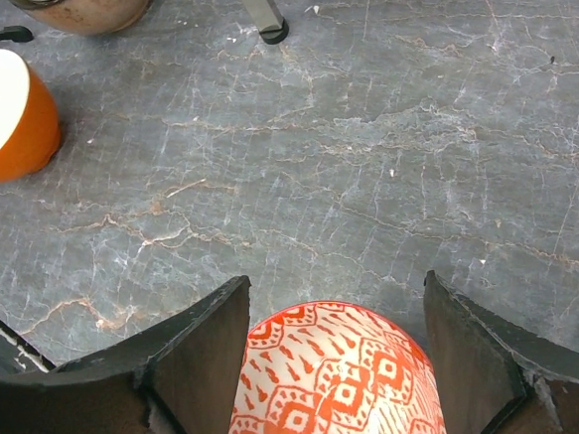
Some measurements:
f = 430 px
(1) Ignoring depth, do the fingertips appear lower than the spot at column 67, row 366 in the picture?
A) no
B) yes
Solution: A
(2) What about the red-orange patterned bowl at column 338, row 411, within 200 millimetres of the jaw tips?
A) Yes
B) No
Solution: A
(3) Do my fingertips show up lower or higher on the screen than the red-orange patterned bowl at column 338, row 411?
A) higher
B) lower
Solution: A
